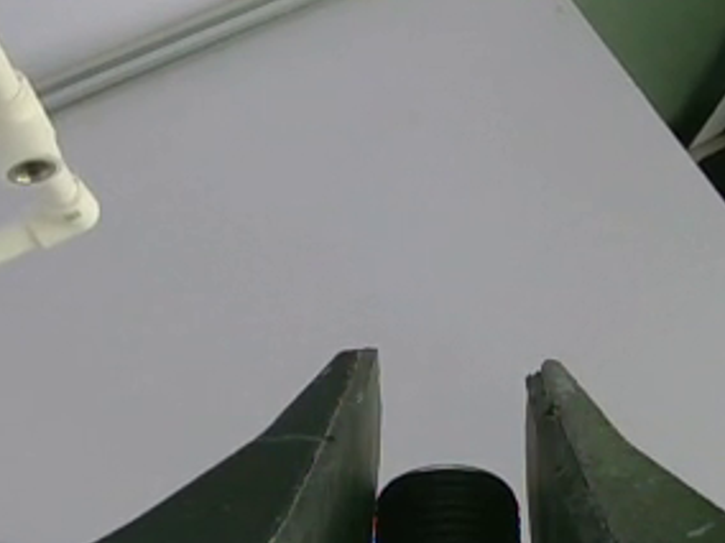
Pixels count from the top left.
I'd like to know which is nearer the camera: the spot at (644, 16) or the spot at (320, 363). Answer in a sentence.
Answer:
Between the spot at (320, 363) and the spot at (644, 16), the nearer to the camera turns out to be the spot at (320, 363).
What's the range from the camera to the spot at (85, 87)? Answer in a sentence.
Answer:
As far as I can tell, the spot at (85, 87) is 99.4 cm from the camera.
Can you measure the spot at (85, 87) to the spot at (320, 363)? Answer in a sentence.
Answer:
The real-world distance between the spot at (85, 87) and the spot at (320, 363) is approximately 36.2 cm.
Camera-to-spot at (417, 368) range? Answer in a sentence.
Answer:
The image puts the spot at (417, 368) at a depth of 89.9 cm.
